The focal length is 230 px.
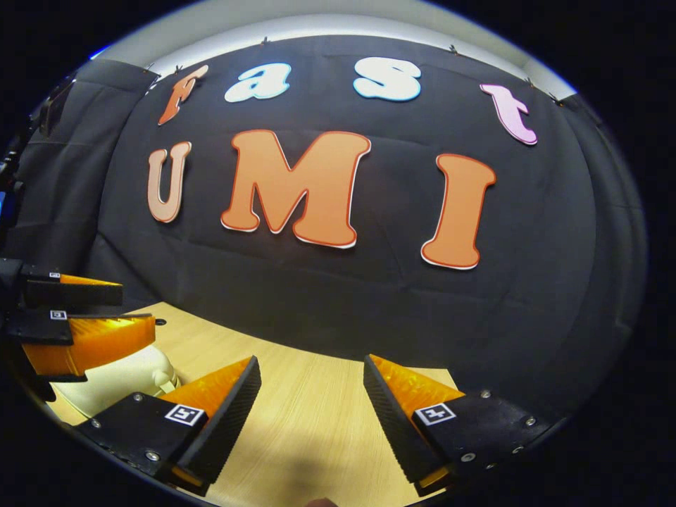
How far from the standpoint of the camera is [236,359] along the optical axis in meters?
0.496

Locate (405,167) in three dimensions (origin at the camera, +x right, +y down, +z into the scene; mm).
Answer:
(155, -213, 453)

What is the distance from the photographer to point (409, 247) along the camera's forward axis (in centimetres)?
48.5

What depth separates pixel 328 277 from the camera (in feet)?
1.742

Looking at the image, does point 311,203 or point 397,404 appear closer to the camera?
point 397,404

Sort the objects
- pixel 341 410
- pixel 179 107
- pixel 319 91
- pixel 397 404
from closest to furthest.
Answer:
1. pixel 397 404
2. pixel 341 410
3. pixel 319 91
4. pixel 179 107

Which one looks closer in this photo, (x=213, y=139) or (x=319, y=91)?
(x=319, y=91)

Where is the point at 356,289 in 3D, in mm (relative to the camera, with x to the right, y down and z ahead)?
(45, 97, 526)

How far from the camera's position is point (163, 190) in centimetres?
55.0

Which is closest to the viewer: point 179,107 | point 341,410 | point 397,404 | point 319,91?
point 397,404

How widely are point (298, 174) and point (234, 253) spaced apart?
289 mm

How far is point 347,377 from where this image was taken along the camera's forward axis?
0.514 meters

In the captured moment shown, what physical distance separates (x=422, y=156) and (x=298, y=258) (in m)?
0.397

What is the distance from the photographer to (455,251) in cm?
46.8

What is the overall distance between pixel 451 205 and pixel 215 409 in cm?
53.4

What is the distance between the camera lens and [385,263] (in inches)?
19.72

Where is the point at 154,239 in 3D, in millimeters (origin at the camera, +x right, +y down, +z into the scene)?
(-643, -65, 603)

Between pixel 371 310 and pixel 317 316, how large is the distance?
0.140 meters

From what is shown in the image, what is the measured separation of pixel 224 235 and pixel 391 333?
533 millimetres

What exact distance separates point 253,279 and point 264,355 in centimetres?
24.8

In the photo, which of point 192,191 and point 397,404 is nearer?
point 397,404

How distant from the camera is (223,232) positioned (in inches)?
21.78

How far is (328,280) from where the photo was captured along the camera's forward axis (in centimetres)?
53.3
